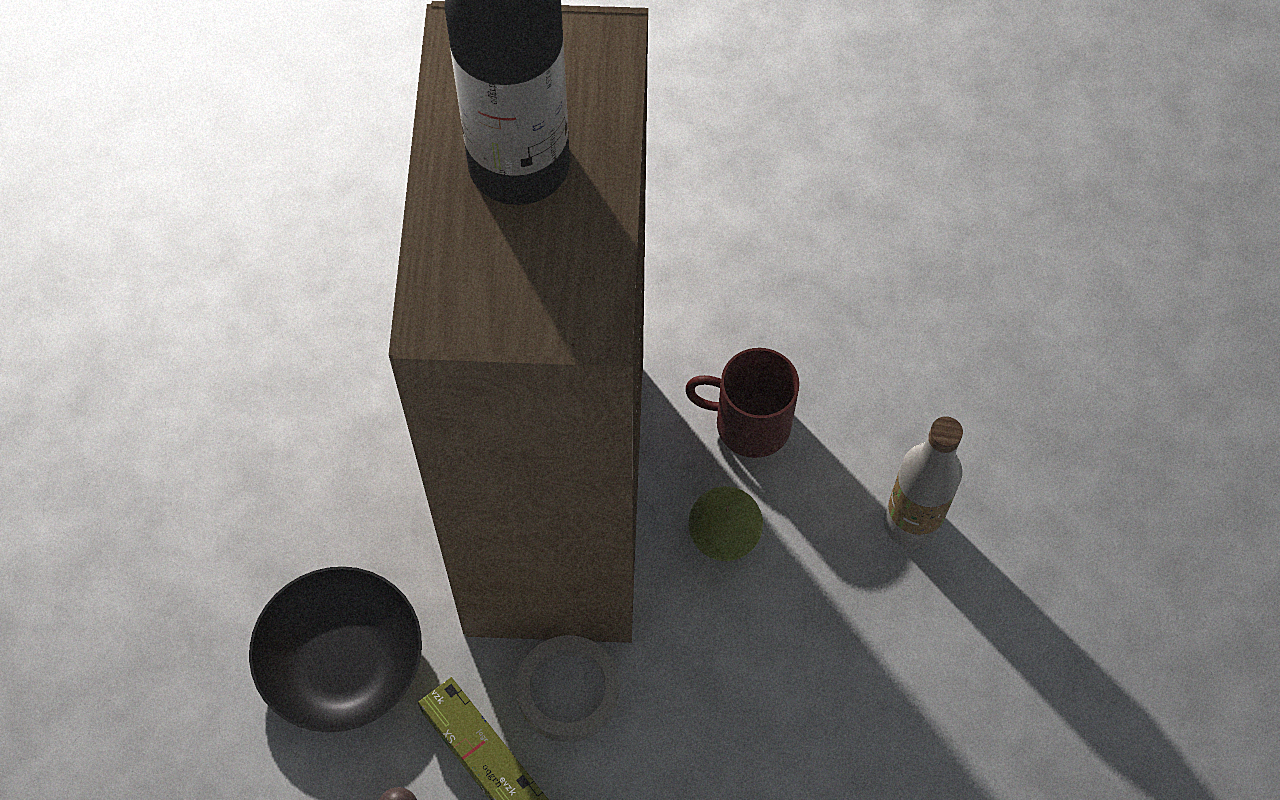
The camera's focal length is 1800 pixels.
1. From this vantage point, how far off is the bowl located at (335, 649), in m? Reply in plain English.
The bowl located at (335, 649) appears at a camera distance of 1.83 m.
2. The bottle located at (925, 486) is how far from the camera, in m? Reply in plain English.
The range from the camera to the bottle located at (925, 486) is 1.75 m.
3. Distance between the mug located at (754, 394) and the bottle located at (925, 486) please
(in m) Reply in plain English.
The mug located at (754, 394) and the bottle located at (925, 486) sit about 0.27 m from each other.
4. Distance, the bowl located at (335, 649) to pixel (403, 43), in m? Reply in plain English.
A string stretched from the bowl located at (335, 649) to pixel (403, 43) would measure 0.76 m.
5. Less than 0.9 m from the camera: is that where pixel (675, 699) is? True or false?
false
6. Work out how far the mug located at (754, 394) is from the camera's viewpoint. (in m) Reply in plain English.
The camera sees the mug located at (754, 394) at a depth of 1.95 m.
